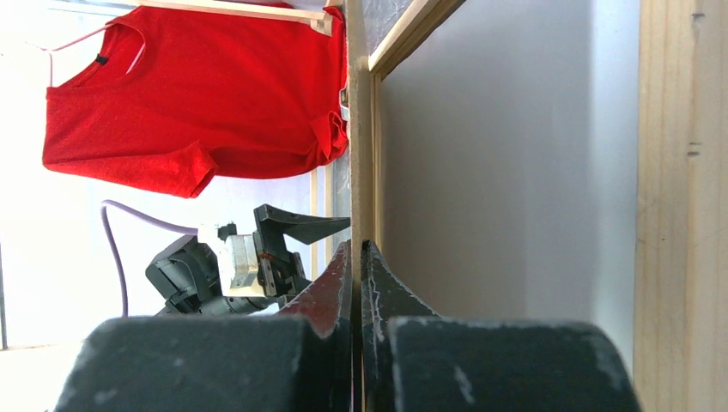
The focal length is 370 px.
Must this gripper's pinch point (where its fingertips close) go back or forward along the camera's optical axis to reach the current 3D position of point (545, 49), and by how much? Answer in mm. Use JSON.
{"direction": "forward", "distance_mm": 25}

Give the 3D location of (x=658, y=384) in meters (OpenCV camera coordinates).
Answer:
(0.088, 0.053, 0.109)

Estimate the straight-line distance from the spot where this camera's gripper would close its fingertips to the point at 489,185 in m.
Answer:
0.109

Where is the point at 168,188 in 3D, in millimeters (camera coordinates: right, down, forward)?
(-280, -27, 534)

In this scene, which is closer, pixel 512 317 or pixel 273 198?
pixel 512 317

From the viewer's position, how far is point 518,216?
195 millimetres

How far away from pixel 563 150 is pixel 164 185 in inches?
20.67

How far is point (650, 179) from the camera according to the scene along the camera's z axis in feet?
0.369

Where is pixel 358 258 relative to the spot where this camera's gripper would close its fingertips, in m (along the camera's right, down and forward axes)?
(0.000, -0.001, -0.032)

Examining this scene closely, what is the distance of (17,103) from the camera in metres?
0.618

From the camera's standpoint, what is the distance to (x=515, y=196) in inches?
7.76

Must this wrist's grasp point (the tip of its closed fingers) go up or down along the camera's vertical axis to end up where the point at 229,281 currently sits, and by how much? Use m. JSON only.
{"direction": "down", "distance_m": 0.053}

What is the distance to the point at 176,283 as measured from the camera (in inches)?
16.64

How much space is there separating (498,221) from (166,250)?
0.368m

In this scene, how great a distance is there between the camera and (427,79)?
303 mm

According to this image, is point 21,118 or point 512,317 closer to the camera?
point 512,317

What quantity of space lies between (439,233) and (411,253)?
6.0cm

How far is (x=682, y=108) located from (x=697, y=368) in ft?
0.239

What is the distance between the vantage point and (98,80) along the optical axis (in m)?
0.589

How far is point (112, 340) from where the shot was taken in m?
0.032

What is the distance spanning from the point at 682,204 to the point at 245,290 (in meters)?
0.353

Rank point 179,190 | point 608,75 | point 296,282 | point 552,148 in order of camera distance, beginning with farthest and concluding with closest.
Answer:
1. point 179,190
2. point 296,282
3. point 552,148
4. point 608,75

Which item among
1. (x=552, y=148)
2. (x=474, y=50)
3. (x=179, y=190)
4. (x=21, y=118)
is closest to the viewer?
(x=552, y=148)

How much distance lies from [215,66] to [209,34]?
0.072 metres

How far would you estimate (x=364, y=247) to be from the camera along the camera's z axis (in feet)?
0.430

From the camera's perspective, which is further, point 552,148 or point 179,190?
point 179,190

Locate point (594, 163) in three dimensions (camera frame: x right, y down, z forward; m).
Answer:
(0.093, -0.018, 0.148)
